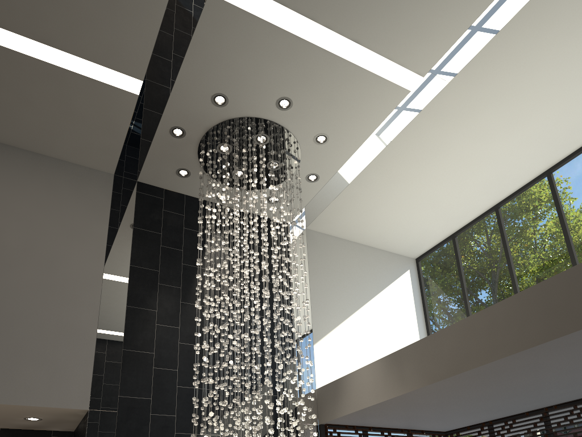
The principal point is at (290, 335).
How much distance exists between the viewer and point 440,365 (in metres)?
4.85

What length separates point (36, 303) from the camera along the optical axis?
5.42 m

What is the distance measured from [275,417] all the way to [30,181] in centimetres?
415

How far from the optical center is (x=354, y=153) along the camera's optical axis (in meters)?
6.27

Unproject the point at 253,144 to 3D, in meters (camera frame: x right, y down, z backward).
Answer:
(-0.43, -2.22, -5.68)

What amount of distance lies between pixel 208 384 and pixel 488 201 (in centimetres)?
494

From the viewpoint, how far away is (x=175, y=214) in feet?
22.0

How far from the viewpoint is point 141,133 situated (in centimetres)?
580

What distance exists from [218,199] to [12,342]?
3.34 m

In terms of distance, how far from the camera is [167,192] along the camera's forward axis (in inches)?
266

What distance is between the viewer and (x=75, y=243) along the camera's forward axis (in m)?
5.87

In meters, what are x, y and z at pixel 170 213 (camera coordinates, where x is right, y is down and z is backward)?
(-1.64, -1.67, -6.66)

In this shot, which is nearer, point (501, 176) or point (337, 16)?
point (337, 16)

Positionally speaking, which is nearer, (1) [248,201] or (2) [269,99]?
(2) [269,99]

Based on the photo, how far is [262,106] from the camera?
5511 mm

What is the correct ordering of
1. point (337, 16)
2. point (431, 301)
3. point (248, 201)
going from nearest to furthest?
point (337, 16), point (248, 201), point (431, 301)

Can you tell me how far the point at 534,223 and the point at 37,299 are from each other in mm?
6460

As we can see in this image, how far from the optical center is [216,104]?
17.9ft

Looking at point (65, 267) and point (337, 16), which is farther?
point (65, 267)

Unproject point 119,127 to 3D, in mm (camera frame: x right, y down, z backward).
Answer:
(-1996, -2427, -5708)

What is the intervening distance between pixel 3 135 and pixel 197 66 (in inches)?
101

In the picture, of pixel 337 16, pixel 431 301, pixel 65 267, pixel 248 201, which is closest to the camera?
pixel 337 16

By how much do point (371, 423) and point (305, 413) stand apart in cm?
233
